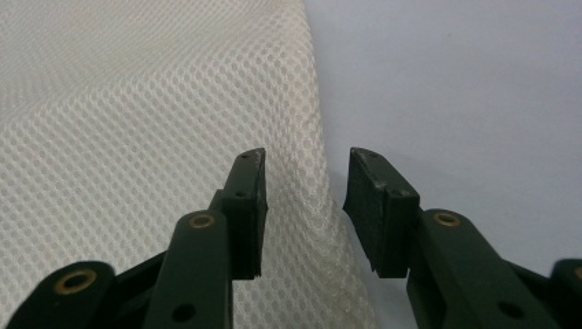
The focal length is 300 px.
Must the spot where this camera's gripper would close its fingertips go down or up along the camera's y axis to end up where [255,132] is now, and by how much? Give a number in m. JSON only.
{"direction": "up", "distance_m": 0.021}

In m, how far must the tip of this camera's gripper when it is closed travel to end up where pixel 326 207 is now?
0.018

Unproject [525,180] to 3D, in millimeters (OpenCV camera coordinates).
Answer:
(87, 6, 109)

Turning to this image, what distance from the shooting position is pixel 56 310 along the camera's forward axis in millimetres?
51

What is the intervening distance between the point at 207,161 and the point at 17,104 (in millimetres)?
117

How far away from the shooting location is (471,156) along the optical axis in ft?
0.380

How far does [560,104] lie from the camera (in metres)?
0.119

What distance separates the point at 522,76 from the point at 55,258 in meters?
0.197

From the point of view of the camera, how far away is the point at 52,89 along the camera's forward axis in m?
0.152

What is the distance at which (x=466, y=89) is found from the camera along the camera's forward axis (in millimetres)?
127

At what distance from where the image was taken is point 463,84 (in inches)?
5.07

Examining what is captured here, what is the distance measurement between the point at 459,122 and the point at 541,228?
1.87 inches

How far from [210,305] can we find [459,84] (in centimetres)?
13.2

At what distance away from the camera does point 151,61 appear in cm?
14.6

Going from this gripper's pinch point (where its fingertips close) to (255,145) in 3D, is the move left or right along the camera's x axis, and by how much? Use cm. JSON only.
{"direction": "left", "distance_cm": 2.2}

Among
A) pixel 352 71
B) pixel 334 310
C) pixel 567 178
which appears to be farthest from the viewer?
pixel 352 71

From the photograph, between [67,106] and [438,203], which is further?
[67,106]

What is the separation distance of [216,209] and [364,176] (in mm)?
41

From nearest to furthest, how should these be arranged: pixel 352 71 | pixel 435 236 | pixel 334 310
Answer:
pixel 435 236 < pixel 334 310 < pixel 352 71

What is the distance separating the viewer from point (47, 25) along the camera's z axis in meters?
0.182

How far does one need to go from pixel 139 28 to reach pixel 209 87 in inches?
3.25

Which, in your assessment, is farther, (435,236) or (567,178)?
(567,178)

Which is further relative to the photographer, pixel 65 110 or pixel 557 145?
pixel 65 110

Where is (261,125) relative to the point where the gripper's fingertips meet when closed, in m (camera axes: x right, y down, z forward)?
(-0.020, -0.024, 0.005)

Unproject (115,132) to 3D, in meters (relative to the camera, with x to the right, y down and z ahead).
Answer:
(-0.075, -0.014, 0.129)

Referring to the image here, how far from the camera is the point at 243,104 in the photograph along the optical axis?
122 millimetres

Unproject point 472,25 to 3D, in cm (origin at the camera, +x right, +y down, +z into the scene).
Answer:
(8.7, -6.7, 14.1)
